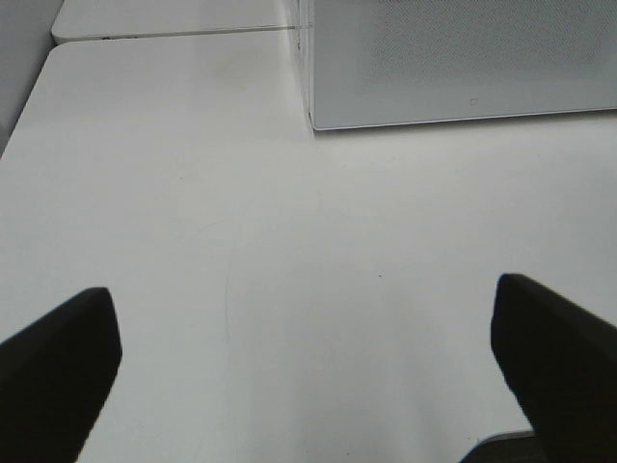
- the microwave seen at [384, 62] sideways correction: 8 cm to the right
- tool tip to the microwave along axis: 39 cm
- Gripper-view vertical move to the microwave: up
